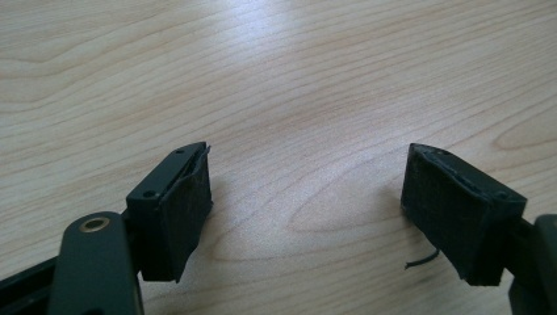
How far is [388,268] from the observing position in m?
0.095

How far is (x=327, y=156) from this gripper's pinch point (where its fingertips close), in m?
0.013

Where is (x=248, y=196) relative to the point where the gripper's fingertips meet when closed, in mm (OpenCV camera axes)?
(-21, 7, -7)

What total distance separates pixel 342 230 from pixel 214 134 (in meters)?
0.063

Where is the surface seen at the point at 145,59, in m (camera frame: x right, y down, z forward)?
(-0.065, -0.048, 0.138)

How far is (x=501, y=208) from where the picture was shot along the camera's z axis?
2.41 inches

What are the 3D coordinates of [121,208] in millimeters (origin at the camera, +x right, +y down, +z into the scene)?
(-58, 19, 104)

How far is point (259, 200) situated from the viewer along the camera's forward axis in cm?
10.6

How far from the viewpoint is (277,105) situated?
126mm

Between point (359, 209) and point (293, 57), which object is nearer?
point (359, 209)

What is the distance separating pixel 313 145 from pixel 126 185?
0.074 meters

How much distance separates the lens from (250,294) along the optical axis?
92mm

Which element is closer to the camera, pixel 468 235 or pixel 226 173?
pixel 468 235

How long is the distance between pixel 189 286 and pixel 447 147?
11.1 cm

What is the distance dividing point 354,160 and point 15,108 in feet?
0.488

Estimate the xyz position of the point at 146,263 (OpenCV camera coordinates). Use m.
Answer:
(-0.031, 0.025, 0.067)

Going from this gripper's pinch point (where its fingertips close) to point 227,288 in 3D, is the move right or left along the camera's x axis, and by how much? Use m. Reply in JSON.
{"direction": "left", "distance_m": 0.026}

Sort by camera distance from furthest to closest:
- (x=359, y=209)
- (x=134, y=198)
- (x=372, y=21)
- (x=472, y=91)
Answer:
(x=372, y=21) > (x=472, y=91) > (x=359, y=209) > (x=134, y=198)

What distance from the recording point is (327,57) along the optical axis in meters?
0.139

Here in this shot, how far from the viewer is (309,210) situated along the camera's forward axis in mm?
104

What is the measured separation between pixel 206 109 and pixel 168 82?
25 mm

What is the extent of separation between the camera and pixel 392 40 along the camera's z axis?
14.4cm

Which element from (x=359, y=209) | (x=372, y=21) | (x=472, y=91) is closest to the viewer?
(x=359, y=209)

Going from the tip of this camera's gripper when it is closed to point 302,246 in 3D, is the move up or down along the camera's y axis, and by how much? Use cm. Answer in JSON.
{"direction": "down", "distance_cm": 2.3}

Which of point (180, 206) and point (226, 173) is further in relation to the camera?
point (226, 173)

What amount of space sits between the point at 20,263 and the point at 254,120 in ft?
0.317

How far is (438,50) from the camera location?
141mm
